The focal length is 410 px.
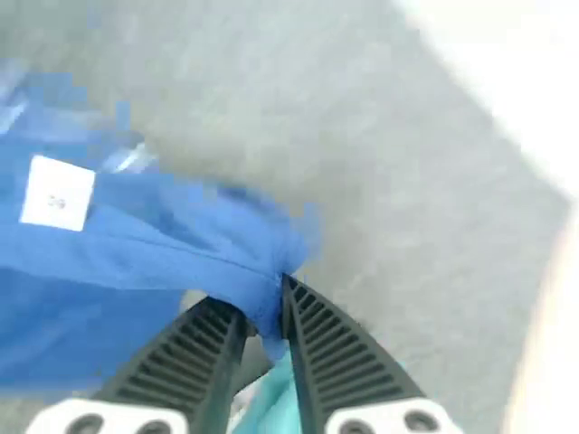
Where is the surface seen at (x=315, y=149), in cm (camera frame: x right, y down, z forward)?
(1.3, -5.2, 31.2)

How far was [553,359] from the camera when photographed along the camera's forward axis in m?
0.45

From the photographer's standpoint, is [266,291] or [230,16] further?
[230,16]

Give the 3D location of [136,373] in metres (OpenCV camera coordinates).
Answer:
(-0.034, 0.033, 0.085)

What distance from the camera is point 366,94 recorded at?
33.5 centimetres

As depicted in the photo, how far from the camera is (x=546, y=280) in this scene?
451 millimetres

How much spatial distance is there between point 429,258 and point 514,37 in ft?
0.71

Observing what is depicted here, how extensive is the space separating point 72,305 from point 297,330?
6.28 inches

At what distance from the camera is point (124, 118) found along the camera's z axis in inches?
9.79

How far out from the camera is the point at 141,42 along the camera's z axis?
0.25 m

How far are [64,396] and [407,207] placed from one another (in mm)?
280

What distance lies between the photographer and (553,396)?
0.45 metres

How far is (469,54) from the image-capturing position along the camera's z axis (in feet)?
1.28

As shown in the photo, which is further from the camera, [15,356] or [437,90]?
[437,90]

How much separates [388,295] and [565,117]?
26.8 cm

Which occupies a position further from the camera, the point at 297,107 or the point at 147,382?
the point at 297,107

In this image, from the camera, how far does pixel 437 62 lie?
37.4 cm
